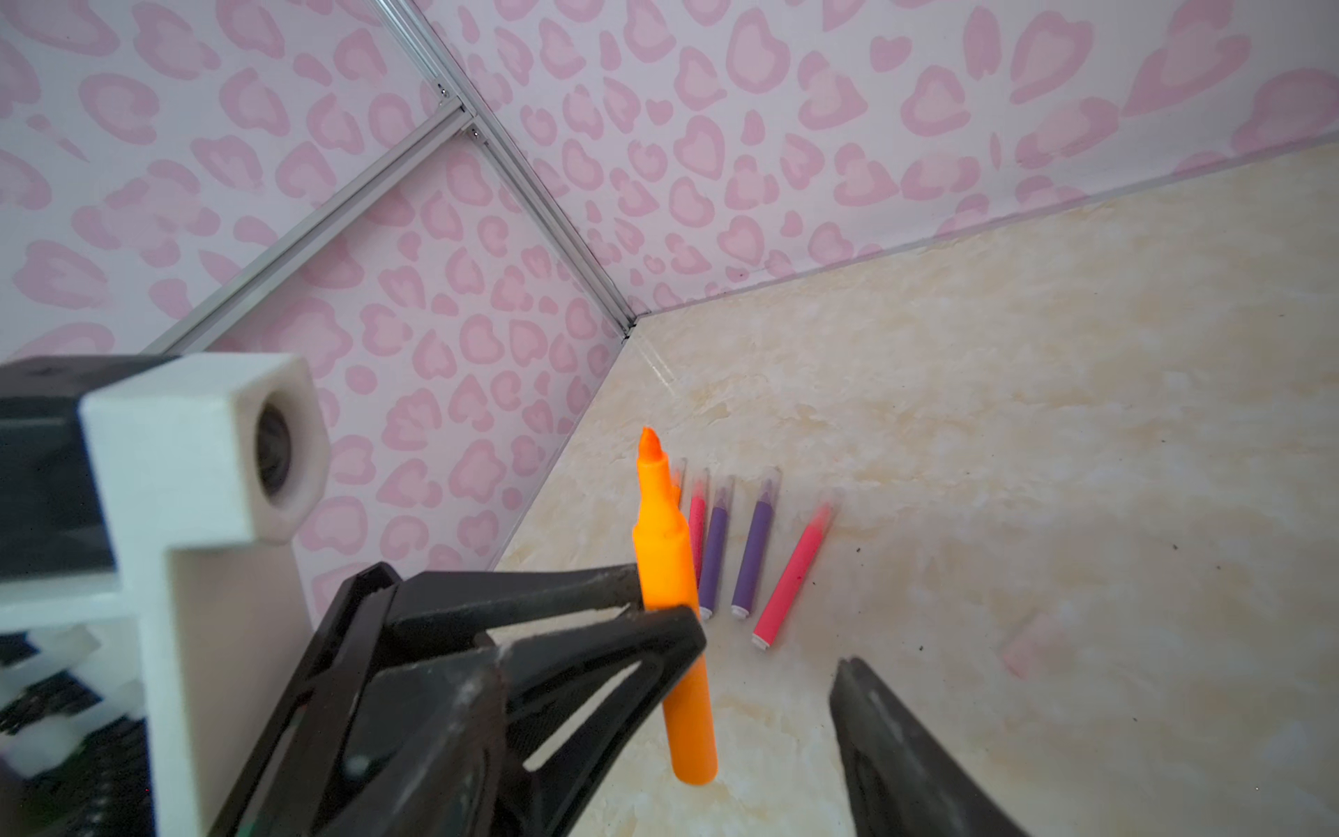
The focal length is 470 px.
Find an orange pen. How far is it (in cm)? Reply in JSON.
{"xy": [662, 547], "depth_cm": 12.1}
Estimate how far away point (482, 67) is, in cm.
65.2
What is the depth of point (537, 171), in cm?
74.7
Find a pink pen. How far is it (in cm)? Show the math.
Pixel: (792, 579)
Endpoints: (758, 646), (837, 489)
Size in the image = √((837 - 758)² + (646 - 489)²) = 176 px
True size ≈ 14.1 cm
Depth = focal length · true size / size in the image = 470 · 14.1 / 176 = 37.7 cm
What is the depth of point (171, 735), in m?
0.086
